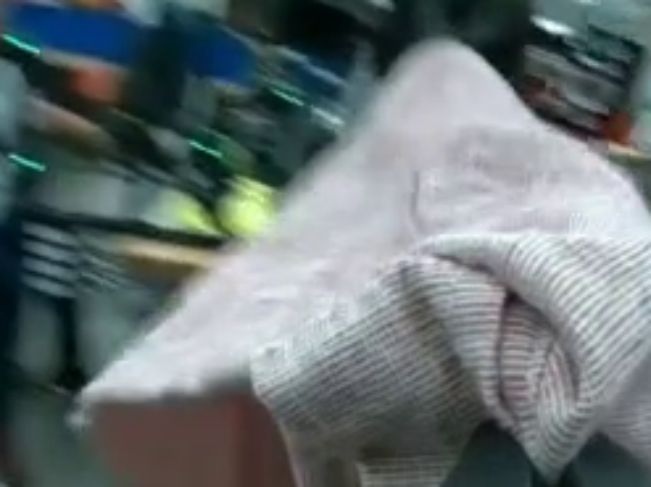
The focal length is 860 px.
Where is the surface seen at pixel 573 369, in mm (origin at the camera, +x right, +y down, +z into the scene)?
(29, 15, 98)

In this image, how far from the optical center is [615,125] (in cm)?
43.2

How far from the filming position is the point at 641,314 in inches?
3.88

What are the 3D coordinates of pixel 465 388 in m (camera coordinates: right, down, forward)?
(0.018, 0.018, 0.104)

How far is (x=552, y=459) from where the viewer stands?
90 millimetres

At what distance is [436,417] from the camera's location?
10.7 cm

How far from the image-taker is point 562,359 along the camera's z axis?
99 mm

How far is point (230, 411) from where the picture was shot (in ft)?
0.43

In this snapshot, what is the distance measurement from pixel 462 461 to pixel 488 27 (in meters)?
0.34

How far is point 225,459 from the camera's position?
0.449 feet

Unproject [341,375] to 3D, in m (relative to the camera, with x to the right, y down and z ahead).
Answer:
(0.002, 0.017, 0.110)

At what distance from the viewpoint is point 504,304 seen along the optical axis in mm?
104

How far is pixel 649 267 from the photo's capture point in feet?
0.34
